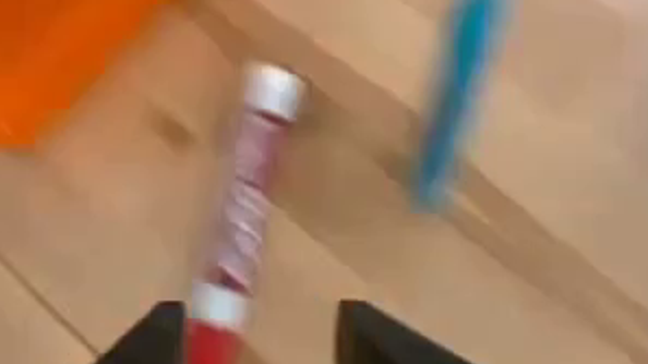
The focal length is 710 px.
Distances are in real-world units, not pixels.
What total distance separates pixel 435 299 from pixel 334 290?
3.6 cm

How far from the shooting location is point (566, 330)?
26.6cm

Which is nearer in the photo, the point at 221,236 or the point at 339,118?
the point at 221,236

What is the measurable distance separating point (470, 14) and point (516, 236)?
8.4 cm

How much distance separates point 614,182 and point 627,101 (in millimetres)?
30

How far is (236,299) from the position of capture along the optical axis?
24.9 cm

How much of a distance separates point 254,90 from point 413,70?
0.205 feet

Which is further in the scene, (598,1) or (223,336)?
(598,1)

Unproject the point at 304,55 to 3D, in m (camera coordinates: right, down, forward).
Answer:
(-0.009, -0.048, 0.276)

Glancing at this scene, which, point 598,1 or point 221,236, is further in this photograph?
point 598,1

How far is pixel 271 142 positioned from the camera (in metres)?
0.256

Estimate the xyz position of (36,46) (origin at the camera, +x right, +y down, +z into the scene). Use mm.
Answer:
(-116, -55, 274)

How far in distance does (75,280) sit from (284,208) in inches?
3.37

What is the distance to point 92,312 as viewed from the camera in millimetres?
262

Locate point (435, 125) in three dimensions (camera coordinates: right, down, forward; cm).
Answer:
(4.0, -2.1, 27.5)

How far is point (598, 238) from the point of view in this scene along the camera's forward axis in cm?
27.2

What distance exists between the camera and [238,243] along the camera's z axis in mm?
249

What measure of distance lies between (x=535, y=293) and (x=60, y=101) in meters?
0.189

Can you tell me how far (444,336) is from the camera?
0.265 metres

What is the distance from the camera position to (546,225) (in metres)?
0.272

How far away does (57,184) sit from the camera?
267 millimetres
